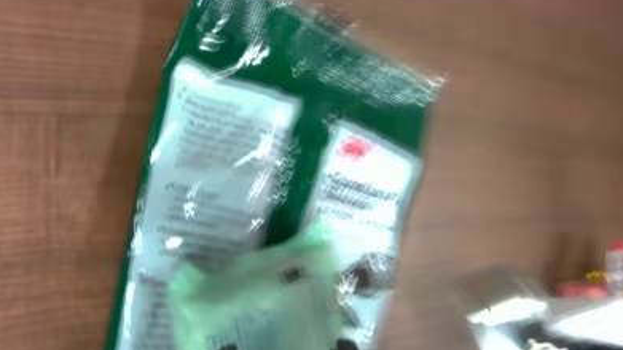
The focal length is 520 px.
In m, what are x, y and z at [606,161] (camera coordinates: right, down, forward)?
(0.242, -0.011, 0.427)

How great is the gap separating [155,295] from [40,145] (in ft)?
0.20

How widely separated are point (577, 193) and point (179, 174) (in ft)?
1.07

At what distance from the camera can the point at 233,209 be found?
0.631 feet

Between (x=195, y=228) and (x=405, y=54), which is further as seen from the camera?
(x=405, y=54)

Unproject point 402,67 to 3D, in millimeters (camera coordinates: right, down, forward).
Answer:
(46, -55, 269)

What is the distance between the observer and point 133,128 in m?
0.18

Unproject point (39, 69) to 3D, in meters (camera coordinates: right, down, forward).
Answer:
(-0.086, -0.033, 0.161)

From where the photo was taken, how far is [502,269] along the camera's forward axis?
330 millimetres

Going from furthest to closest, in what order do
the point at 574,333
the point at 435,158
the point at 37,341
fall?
1. the point at 435,158
2. the point at 574,333
3. the point at 37,341

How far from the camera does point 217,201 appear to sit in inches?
7.43

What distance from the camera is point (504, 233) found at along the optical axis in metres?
0.33

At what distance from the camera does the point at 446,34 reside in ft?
0.96

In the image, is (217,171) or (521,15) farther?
(521,15)

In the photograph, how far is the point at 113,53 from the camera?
0.18 meters

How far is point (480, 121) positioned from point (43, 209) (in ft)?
0.80

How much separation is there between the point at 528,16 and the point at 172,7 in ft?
0.84

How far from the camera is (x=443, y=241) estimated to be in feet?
0.95

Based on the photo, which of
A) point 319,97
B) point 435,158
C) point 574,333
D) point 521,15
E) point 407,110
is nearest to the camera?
point 574,333

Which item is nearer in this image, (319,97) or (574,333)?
(574,333)

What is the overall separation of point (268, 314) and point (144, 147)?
2.86 inches

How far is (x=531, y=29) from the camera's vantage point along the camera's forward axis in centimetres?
35.1

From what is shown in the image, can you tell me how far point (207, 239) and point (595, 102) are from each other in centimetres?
35.6
